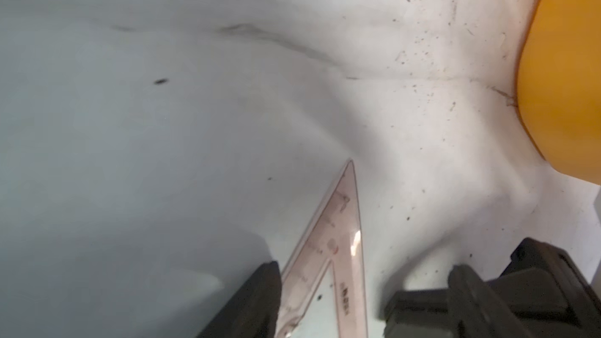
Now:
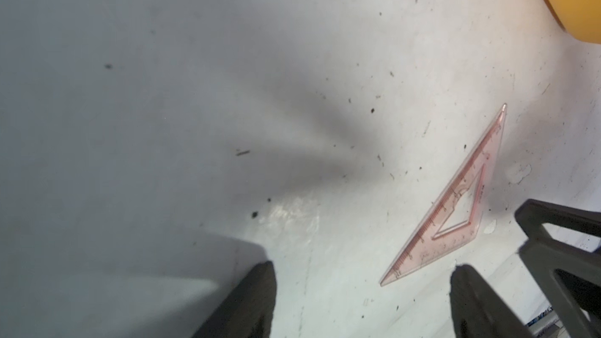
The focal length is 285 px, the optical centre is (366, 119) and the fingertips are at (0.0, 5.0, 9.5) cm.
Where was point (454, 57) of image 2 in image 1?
[466, 180]
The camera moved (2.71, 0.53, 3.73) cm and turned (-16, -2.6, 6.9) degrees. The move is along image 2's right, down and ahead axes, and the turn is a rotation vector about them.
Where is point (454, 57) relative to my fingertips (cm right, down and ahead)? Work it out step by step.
Same point in image 1: (466, 180)
Lens distortion: small, but non-square pixels can throw off triangulation
Depth by eye ≈ 13.1 cm
Right of the camera ≈ 4.0 cm
Down from the camera ≈ -2.7 cm
Offset = (right, down, depth) - fingertips = (4.0, -2.7, 13.1) - (0.0, 5.0, 9.5) = (4.0, -7.7, 3.6) cm
Between the fingers? no
